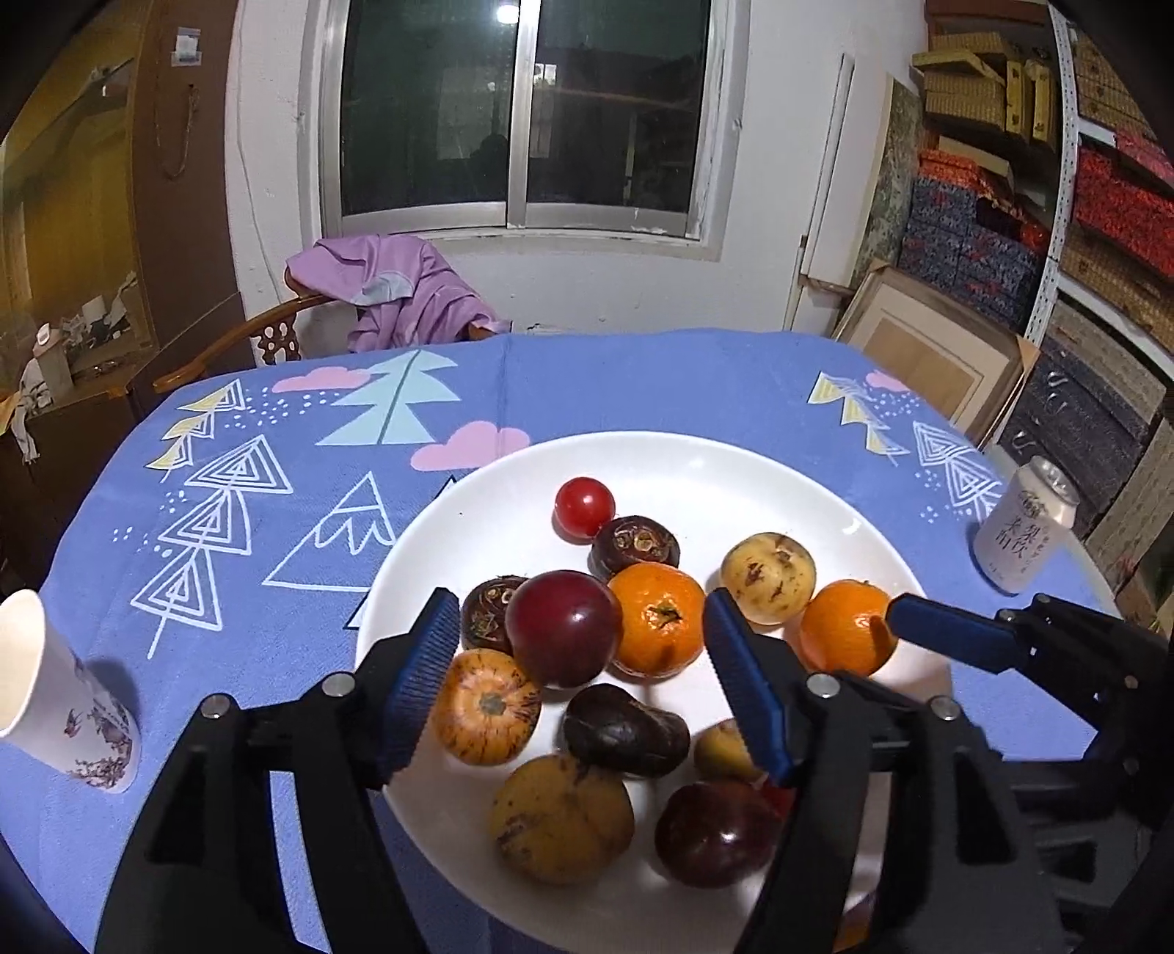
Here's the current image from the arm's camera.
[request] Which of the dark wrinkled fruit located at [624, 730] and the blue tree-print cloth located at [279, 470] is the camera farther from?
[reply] The blue tree-print cloth.
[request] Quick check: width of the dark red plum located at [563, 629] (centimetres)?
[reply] 3.8 cm.
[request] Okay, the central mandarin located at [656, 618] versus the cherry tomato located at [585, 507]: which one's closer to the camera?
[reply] The central mandarin.
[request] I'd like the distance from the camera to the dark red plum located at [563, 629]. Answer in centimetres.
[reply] 13.3 cm.
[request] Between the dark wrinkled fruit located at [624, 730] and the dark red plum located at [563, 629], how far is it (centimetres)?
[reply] 3.7 cm.
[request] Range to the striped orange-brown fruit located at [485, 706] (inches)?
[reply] 5.1 in.
